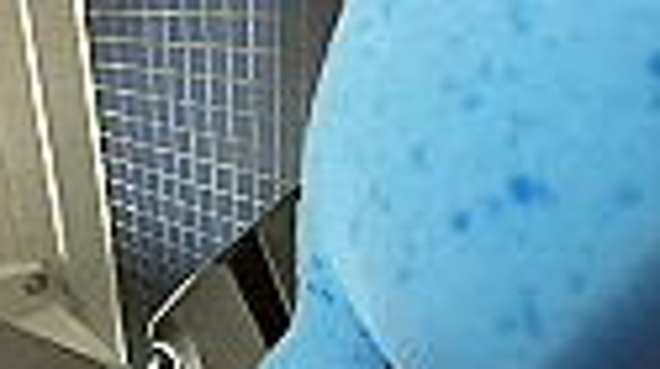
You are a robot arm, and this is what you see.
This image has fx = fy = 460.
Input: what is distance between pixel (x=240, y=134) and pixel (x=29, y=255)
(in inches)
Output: 22.9 inches
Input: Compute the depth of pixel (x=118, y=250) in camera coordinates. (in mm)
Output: 1145 millimetres
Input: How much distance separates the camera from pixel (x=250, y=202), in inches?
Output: 32.7 inches
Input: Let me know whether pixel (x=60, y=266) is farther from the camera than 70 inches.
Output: no
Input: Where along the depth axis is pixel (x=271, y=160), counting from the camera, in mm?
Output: 774 millimetres
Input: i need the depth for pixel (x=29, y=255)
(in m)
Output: 1.021 metres
